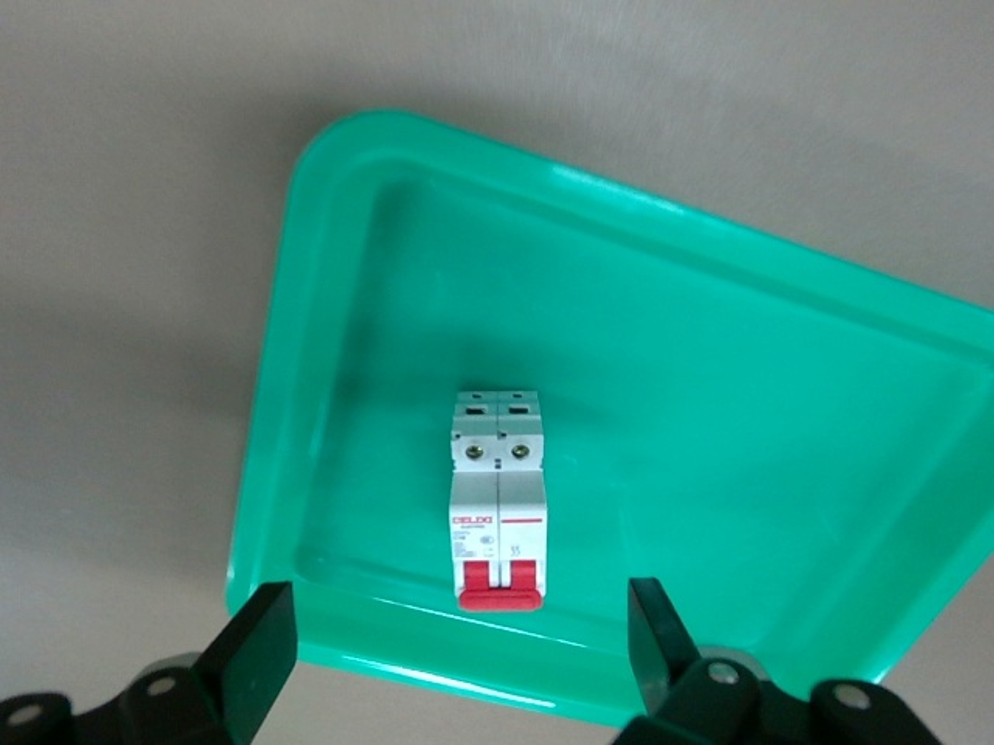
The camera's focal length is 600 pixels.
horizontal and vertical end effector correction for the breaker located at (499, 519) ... 0.4 inches to the right, 0.0 inches up
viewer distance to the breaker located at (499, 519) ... 8.6 inches
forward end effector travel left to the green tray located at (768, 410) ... 4.4 inches
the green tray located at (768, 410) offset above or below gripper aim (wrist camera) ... 1.2 inches up
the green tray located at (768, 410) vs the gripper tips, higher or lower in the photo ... Higher
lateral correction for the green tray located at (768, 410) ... Right
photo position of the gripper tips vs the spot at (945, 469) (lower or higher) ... Lower
